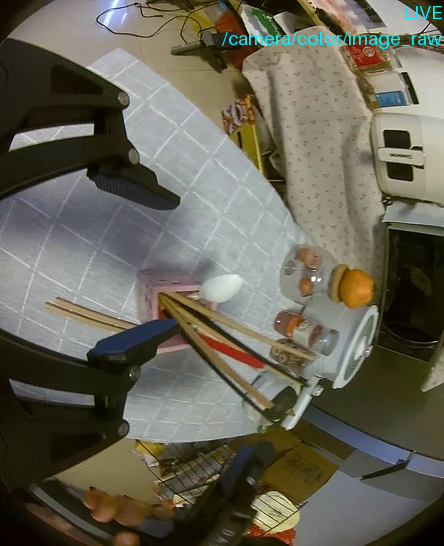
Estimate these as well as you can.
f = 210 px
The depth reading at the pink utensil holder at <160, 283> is 21.2 centimeters.
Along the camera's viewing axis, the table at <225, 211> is 33.9 centimeters out.
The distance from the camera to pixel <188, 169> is 28.8 centimeters.
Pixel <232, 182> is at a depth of 33.6 centimeters.
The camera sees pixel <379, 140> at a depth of 34.1 centimeters.
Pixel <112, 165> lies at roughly 6.5 centimeters from the camera.
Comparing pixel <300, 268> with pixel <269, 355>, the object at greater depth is pixel <269, 355>.
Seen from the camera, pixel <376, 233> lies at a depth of 46.4 centimeters.
